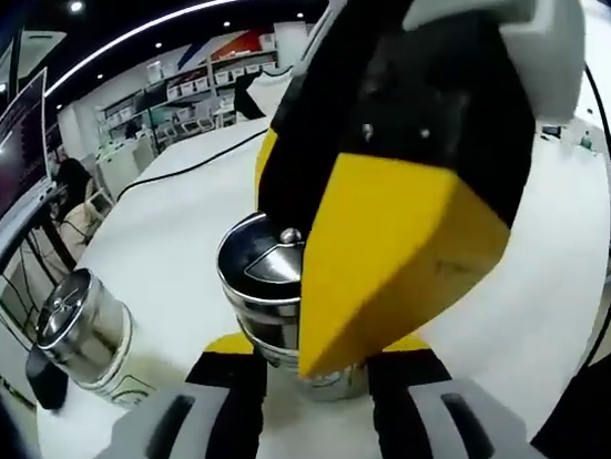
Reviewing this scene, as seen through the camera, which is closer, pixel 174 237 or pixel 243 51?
pixel 174 237

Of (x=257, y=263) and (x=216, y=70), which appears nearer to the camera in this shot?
(x=257, y=263)

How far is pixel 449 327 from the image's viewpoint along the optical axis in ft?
0.362

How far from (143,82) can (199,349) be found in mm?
5388

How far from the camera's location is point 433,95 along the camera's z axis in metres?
0.034

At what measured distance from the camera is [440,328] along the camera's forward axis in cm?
11.1

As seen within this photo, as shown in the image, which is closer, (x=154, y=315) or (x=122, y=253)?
(x=154, y=315)

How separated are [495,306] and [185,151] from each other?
0.919 meters

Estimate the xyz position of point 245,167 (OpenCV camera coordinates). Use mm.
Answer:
(-111, -113, 410)

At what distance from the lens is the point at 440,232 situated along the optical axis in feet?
0.114

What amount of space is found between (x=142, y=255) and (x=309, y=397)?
245mm

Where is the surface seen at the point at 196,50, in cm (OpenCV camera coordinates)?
(-227.0, -358.7, 328.7)

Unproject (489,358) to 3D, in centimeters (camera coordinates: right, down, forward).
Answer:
(10.2, 7.3, 8.5)

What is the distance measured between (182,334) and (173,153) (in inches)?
34.62

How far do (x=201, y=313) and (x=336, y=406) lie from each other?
4.50 inches

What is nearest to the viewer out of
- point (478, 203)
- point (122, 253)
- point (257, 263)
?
point (478, 203)

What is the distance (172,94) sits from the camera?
3.454m

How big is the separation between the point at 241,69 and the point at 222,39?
0.903 m

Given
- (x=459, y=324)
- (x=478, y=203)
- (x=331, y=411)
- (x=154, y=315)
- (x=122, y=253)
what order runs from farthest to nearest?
(x=122, y=253), (x=154, y=315), (x=459, y=324), (x=331, y=411), (x=478, y=203)

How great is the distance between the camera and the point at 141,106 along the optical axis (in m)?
2.486

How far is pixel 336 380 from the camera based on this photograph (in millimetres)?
87

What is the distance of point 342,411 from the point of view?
8.7cm

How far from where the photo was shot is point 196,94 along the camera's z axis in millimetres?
3515
